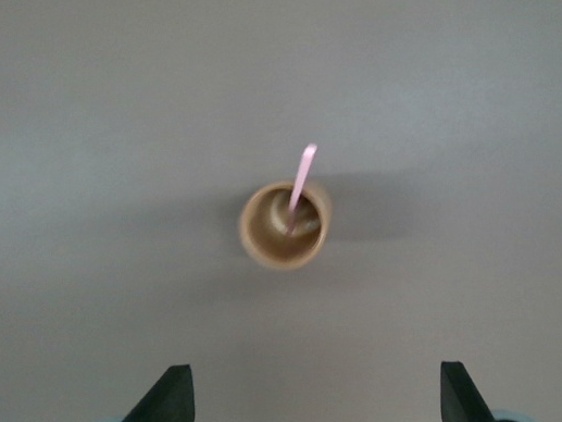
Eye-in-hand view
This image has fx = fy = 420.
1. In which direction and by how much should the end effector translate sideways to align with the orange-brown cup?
Left by 6.1 centimeters.
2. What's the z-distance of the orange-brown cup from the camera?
44.9 centimeters.
